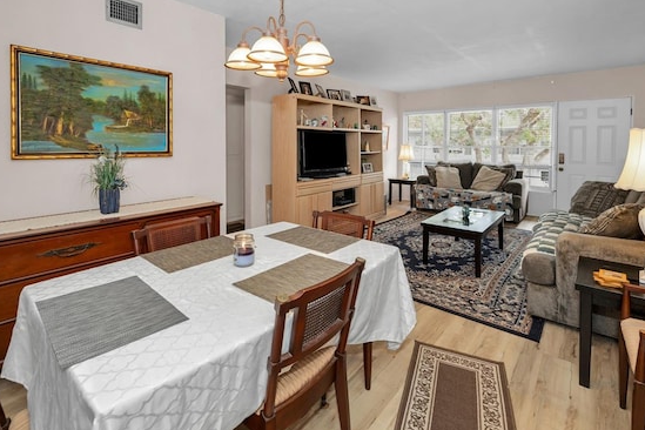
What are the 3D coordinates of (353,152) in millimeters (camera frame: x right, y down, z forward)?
(497, -1048, 5905)

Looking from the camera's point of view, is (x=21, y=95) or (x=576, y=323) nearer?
(x=21, y=95)

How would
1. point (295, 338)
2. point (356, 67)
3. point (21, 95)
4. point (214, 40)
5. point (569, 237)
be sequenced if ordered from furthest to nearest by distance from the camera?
point (356, 67)
point (214, 40)
point (569, 237)
point (21, 95)
point (295, 338)

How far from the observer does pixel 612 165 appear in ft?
19.9

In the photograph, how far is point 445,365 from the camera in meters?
2.19

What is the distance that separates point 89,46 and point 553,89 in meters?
7.03

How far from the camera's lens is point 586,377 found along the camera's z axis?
203 centimetres

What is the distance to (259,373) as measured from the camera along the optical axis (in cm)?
114

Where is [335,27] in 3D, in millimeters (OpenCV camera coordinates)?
(128, -1955, 3665)

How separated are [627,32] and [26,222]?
5920mm

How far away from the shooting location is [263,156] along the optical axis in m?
4.78

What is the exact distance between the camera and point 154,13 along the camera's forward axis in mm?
2787

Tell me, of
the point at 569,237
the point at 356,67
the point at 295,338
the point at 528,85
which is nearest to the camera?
the point at 295,338

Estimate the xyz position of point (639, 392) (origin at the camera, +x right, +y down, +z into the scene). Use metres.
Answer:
(1.22, 0.69, 1.45)

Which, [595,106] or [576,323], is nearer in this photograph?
[576,323]

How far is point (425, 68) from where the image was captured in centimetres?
567

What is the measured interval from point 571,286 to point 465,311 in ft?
2.40

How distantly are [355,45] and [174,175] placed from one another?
8.98 ft

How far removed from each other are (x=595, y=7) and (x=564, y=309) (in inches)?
108

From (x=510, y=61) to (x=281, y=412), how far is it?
5.78 m

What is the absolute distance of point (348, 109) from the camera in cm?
590

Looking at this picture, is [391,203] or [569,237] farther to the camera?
[391,203]

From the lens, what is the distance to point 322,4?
306 cm
